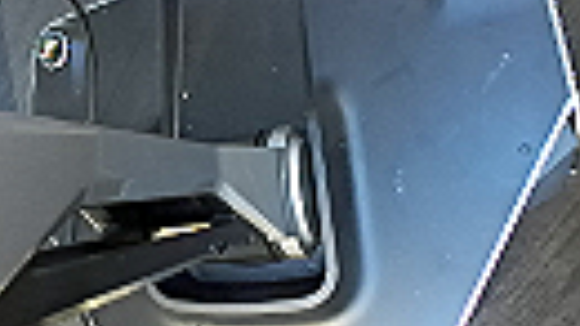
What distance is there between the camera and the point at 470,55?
1.295 feet

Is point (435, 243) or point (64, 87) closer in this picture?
point (435, 243)

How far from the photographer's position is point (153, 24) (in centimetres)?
51.5

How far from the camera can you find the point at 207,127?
49.0 centimetres

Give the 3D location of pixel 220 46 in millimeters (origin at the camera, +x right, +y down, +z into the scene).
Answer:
(-91, -151, 503)

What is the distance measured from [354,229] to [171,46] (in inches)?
13.37

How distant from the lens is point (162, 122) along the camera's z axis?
49.5cm

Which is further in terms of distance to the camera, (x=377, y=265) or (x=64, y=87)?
(x=64, y=87)

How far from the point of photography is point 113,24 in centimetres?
53.5

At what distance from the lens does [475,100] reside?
1.265ft

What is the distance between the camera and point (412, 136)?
1.301 feet

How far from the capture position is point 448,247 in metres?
0.367

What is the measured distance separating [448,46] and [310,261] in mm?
258

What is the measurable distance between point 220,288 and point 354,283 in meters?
0.145

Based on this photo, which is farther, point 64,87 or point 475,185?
point 64,87

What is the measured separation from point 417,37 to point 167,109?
0.309 m

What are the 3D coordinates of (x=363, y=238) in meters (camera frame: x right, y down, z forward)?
(0.072, 0.075, 0.391)

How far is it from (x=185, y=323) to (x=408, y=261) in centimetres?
24.7

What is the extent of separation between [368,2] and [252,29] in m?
0.145

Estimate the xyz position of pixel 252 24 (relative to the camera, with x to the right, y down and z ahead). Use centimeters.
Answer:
(-4.9, -17.6, 49.3)

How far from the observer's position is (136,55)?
51.7 cm
